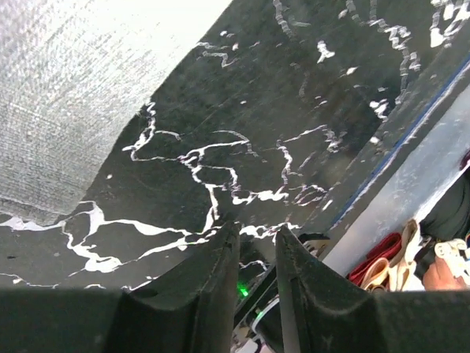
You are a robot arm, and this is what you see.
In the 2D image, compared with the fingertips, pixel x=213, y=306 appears lower.
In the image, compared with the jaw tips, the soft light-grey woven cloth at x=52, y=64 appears higher.
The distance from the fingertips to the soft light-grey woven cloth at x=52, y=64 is 95 mm.
